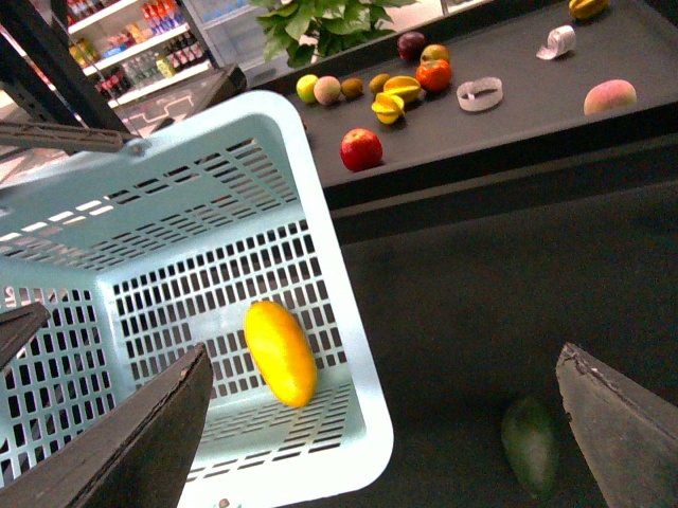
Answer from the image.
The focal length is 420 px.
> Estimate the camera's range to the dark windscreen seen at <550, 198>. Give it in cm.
I can't tell, because I don't see any dark windscreen.
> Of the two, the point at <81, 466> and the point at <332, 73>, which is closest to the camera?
The point at <81, 466>.
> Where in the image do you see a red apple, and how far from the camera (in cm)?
<360, 148>, 91.8cm
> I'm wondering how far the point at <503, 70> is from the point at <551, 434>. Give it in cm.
89.0cm.
